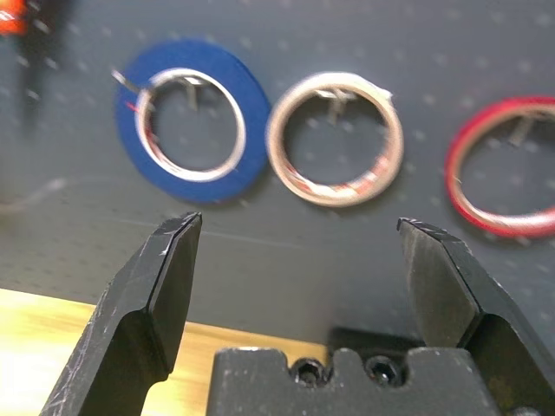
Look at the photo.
Quick one: depth of point x=44, y=252? Answer in meters.
Answer:
0.363 m
Please tell me the depth of point x=355, y=152 as seen from the camera. Answer in meters.
Answer:
0.250 m
In this picture, how far from the camera is point x=121, y=246? Answer in meters.
Answer:
0.339 m
Which has the larger distance to the camera, point x=30, y=29 or point x=444, y=282?
Answer:
point x=30, y=29
How far is point x=306, y=349 from me, looking through this camera? Answer in meters.
Answer:
0.356 m
